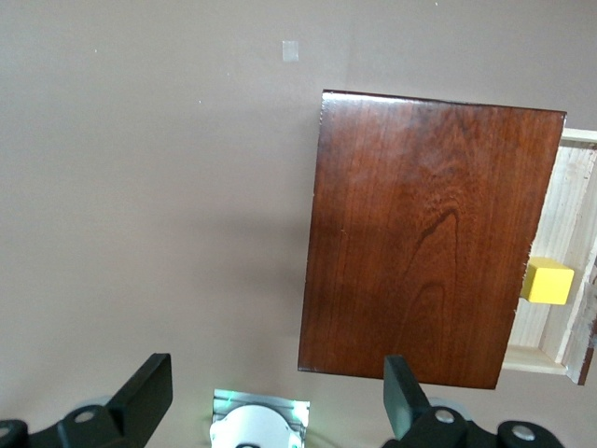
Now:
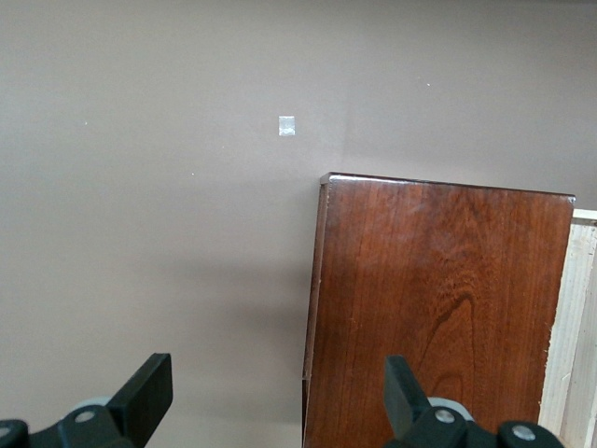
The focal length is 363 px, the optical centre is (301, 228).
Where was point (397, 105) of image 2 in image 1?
[403, 28]
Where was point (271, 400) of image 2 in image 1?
[277, 316]
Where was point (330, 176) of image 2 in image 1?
[323, 94]
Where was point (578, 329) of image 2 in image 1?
[566, 250]
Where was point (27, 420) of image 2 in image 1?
[67, 326]
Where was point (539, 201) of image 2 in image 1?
[529, 118]
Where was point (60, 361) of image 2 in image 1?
[89, 277]
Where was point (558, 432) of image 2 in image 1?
[536, 344]
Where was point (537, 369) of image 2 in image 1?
[515, 280]
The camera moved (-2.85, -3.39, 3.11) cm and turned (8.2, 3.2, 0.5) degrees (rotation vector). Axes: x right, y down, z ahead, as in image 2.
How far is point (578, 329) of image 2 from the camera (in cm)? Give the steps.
Same point in image 1: (566, 250)
Lens distortion: small
With the camera's turn undone = (566, 250) rotated by (-8.2, -3.2, -0.5) degrees = (541, 299)
Disparity in x = 541 − 578 = -37 px
Pixels from centre = 541 − 301 = 240 px
Depth = (focal length × move right − pixels from centre × move ahead) ÷ disparity = (363 × (-2.85) − 240 × 3.11) ÷ (-37) = (-1034.55 − 746.4) ÷ (-37) = -1780.95 ÷ (-37) = 48.1 cm
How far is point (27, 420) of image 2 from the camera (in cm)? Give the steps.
Same point in image 1: (67, 326)
Lens distortion: small
With the camera's turn undone = (67, 326) rotated by (-8.2, -3.2, -0.5) degrees = (25, 392)
Disparity in y = 392 − 420 = -28 px
Pixels from centre = 392 − 228 = 164 px
Depth = (focal length × move down − pixels from centre × move ahead) ÷ disparity = (363 × (-3.39) − 164 × 3.11) ÷ (-28) = (-1230.57 − 510.04) ÷ (-28) = -1740.61 ÷ (-28) = 62.2 cm
